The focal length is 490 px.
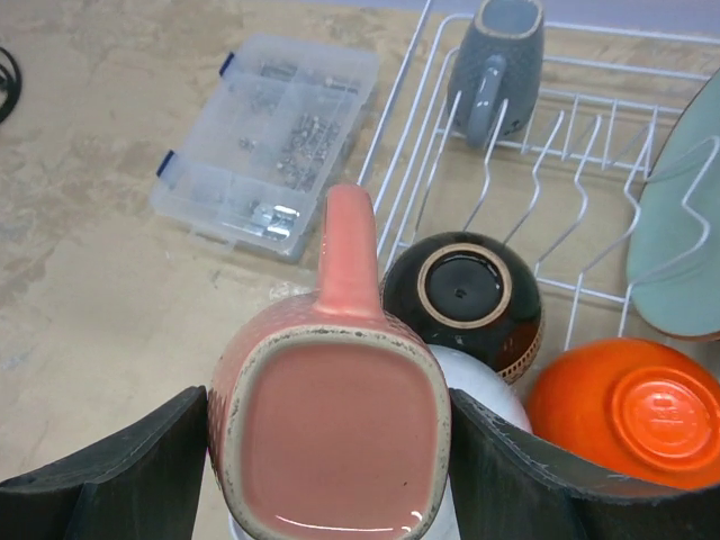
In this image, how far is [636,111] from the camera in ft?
1.381

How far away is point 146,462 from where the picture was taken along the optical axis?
0.269 ft

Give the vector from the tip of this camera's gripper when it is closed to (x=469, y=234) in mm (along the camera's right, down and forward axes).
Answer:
(78, -60, 164)

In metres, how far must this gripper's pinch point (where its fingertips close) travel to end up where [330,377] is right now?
0.044

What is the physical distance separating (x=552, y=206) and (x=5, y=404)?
1.563 ft

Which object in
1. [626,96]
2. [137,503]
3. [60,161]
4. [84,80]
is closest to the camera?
[137,503]

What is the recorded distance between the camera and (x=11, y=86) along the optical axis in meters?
0.541

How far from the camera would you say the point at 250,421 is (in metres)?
0.101

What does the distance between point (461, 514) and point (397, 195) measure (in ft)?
1.070

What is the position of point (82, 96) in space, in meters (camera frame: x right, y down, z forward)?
(-0.307, -0.192, 0.523)

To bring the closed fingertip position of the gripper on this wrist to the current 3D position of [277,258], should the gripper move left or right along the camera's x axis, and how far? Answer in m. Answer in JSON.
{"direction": "left", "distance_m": 0.060}

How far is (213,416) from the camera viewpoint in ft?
0.383

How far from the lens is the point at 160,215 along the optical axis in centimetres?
44.3

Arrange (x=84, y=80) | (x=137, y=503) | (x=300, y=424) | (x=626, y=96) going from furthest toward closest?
(x=84, y=80) → (x=626, y=96) → (x=300, y=424) → (x=137, y=503)

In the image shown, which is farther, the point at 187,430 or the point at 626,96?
the point at 626,96

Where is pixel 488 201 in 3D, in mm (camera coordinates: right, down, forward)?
(105, -56, 405)

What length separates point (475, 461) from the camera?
0.353 ft

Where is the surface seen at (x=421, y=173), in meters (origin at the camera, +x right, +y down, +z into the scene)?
(0.052, -0.083, 0.425)

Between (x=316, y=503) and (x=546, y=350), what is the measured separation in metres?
0.284

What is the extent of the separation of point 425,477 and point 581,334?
11.17 inches

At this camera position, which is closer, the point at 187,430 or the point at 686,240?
the point at 187,430

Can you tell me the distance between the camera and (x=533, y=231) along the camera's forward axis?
1.277 feet

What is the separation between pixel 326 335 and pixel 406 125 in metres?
0.374

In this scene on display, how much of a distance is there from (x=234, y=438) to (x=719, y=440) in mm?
255

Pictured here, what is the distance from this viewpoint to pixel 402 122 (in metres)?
0.451

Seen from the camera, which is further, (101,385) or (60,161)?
(60,161)

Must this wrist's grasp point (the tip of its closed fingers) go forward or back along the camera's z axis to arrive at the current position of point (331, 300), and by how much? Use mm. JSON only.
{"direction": "back", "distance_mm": 32}
